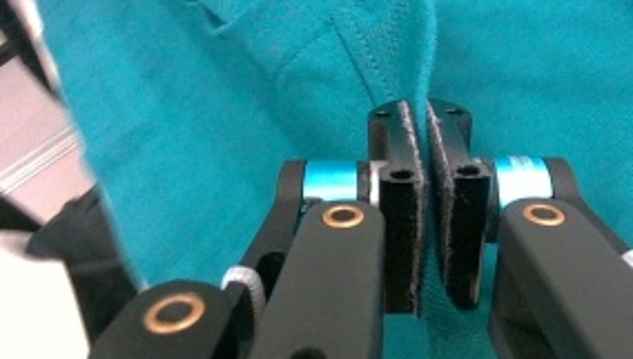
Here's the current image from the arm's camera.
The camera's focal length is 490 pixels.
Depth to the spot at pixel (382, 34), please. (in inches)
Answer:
6.0 inches
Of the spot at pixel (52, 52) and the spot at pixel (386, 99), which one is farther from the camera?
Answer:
the spot at pixel (52, 52)
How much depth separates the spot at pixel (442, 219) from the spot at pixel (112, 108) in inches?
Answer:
5.2 inches
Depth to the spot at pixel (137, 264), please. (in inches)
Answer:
7.0 inches
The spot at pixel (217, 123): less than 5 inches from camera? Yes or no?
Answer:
no
